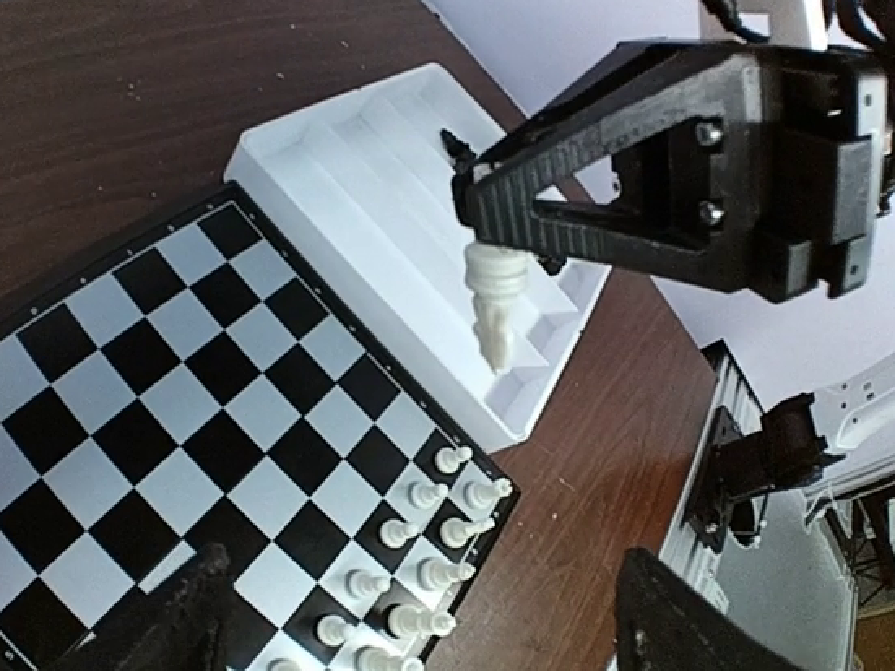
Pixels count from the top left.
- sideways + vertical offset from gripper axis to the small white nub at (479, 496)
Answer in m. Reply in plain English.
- The sideways and vertical offset from the gripper's axis to the small white nub at (479, 496) is 0.034 m right and 0.156 m down.
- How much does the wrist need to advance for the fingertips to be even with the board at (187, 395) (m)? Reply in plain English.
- Along the gripper's pointing direction, the board lies ahead of the fingertips by 0.149 m.
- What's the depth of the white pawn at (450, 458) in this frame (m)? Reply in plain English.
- In camera coordinates, the white pawn at (450, 458) has a depth of 0.323 m.
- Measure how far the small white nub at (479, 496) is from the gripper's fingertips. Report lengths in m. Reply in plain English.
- The Euclidean distance from the gripper fingertips to the small white nub at (479, 496) is 0.240 m.
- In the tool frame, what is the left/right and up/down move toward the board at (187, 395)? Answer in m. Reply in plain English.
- Aligning the claw with the board at (187, 395) in the gripper's own frame takes 0.120 m left and 0.064 m down.
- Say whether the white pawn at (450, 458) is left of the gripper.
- No
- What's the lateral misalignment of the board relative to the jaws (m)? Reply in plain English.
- Taken left-right from the claw, the board is located 0.120 m left.
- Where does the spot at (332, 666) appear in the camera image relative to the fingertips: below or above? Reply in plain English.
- The spot at (332, 666) appears below the fingertips in the camera image.
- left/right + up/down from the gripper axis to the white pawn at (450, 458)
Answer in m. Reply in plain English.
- To line the gripper up with the white pawn at (450, 458) in its own frame, it should move 0.015 m right and 0.136 m down.
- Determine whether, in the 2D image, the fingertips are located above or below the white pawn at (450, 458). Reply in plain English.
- The fingertips appear below the white pawn at (450, 458) in the 2D image.
